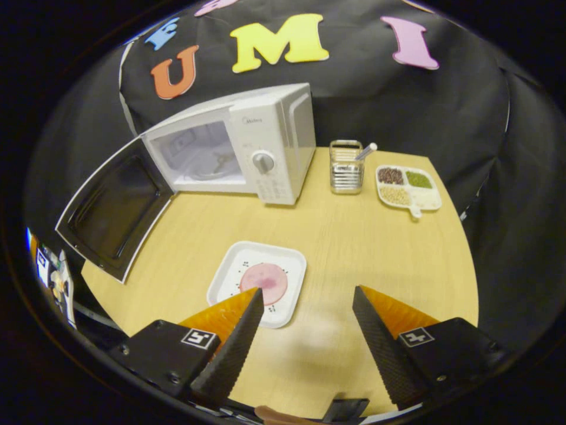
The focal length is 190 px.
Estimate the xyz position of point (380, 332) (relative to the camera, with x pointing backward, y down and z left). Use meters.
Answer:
(-0.072, 0.073, -0.050)

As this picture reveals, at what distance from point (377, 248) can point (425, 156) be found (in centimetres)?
56.1

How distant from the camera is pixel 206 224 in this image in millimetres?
427

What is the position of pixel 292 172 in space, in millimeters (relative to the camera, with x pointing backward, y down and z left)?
(-350, -85, -16)

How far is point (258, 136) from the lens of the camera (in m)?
0.28

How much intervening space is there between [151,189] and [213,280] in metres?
0.37

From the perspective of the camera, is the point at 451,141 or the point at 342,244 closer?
the point at 342,244

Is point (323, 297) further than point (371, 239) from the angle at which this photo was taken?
No

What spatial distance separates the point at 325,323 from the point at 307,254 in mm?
139

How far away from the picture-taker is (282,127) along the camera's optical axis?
0.899ft

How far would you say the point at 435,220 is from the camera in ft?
1.02

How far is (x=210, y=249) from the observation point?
0.37 metres

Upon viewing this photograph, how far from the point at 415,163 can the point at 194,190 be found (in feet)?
2.22

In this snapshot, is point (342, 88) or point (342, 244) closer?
point (342, 244)

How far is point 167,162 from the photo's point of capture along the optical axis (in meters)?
0.46

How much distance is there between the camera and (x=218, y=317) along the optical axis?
0.09m

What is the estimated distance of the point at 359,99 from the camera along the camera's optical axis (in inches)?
19.10
